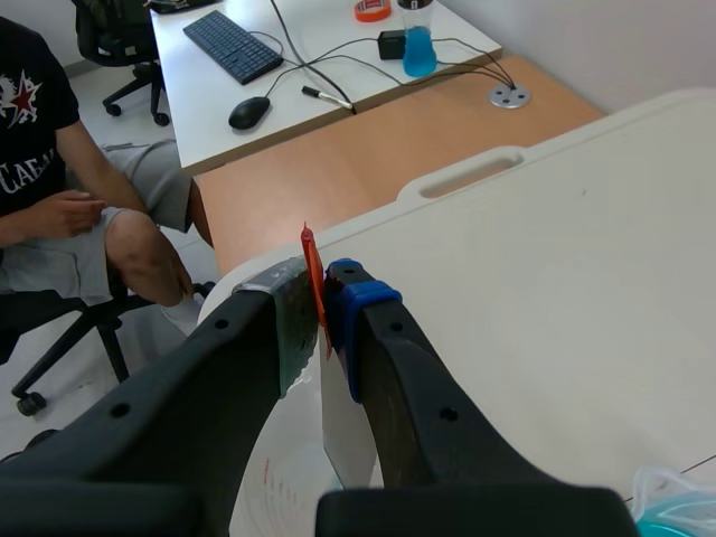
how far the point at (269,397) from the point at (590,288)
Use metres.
~0.277 metres.

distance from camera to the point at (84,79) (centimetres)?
~260.4 centimetres.

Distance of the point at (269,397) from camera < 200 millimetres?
Yes.

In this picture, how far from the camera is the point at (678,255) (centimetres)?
~31.2 centimetres.

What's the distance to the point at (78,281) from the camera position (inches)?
~36.8 inches.

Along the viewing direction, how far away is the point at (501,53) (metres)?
~0.879 metres.

